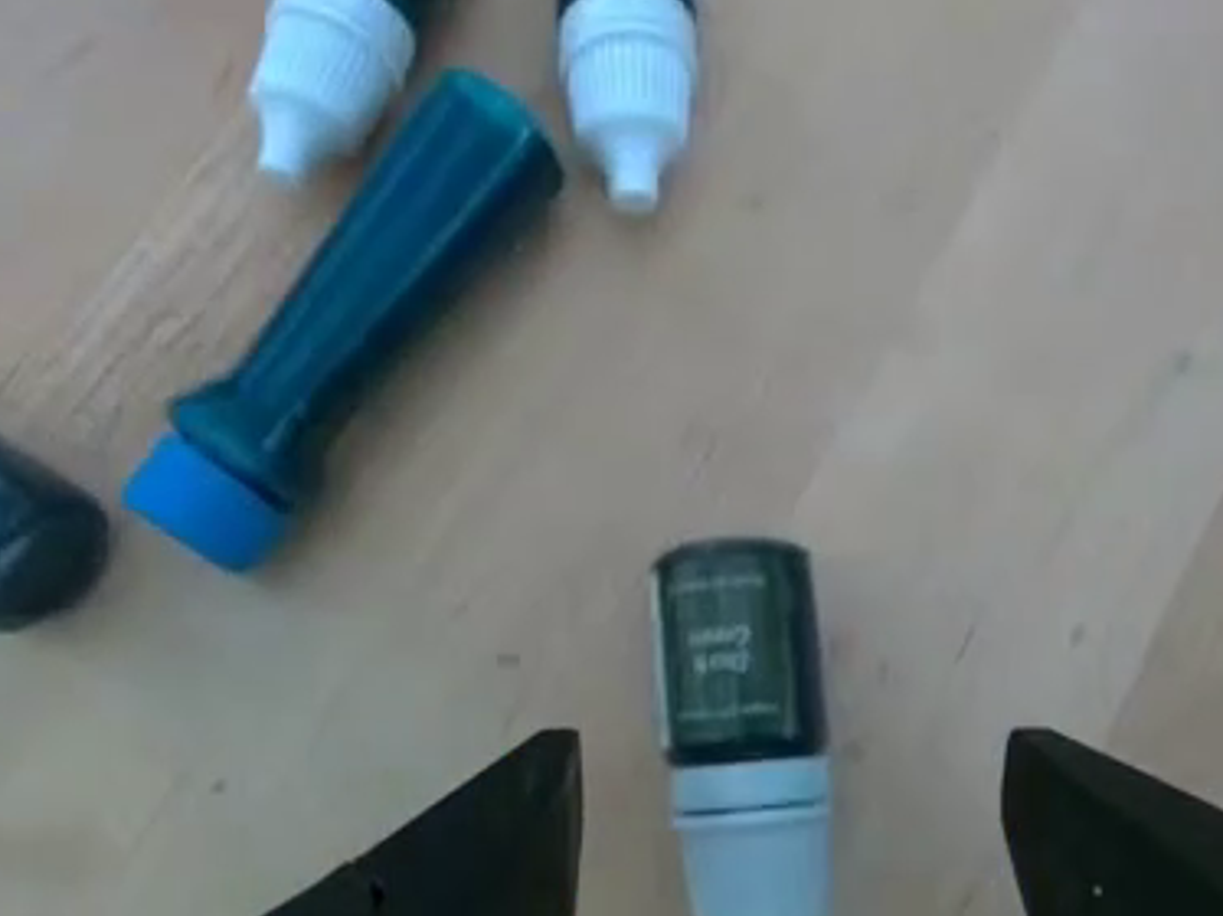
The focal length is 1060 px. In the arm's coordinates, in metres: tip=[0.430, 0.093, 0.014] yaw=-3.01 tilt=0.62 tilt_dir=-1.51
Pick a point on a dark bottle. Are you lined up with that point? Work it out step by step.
Dark bottle: pixel (737, 708)
Going straight down, the gripper lands at: (784, 769)
Gap right in the image ≈ -0.005 m
Gap up in the image ≈ 0.007 m
Image right, in the arm's axes = (cos(yaw), sin(yaw)) = (cos(-3.01), sin(-3.01)) = (-0.991, -0.131)
Image up, in the arm's axes = (-sin(yaw), cos(yaw)) = (0.131, -0.991)
Move = gap right × image right + gap up × image up = -0.005 × (-0.991, -0.131) + 0.007 × (0.131, -0.991) = (0.006, -0.006) m
New position = tip + move = (0.430, 0.093) + (0.006, -0.006) = (0.436, 0.087) m
Length of the move = √(0.006² + (-0.006)²) = 0.008 m
Lined up (within 0.02 m)? 0.008 < 0.02, so yes
